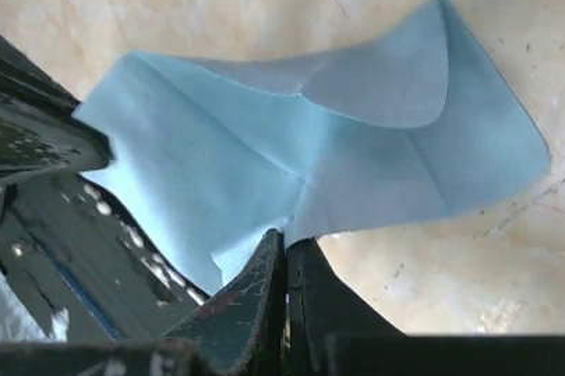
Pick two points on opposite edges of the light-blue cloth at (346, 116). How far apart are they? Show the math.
Actual size ≈ 12.5 cm
Endpoints: (111, 192), (494, 69)
Size in the image = √((494 - 111)² + (192 - 69)²) = 402 px
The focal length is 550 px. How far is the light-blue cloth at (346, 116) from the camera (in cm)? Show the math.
Distance = focal length · actual size / size in the image = 550 · 12.5 / 402 = 17.1 cm
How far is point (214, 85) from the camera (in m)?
0.161
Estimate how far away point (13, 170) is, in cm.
16.5
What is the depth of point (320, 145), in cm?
15.0
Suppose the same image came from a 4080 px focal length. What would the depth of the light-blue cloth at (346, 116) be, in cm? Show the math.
Distance = focal length · actual size / size in the image = 4080 · 12.5 / 402 = 126.9 cm
